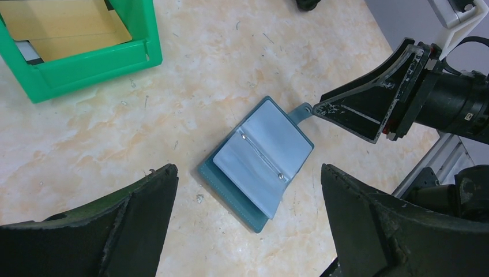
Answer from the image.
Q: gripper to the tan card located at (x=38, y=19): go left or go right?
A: For the tan card located at (x=38, y=19), it's left.
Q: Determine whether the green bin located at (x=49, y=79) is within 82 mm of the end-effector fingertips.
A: Nope.
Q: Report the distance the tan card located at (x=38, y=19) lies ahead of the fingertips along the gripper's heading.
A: About 14.7 cm.
